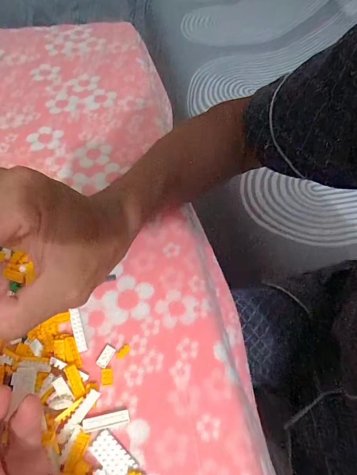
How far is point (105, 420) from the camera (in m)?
0.224
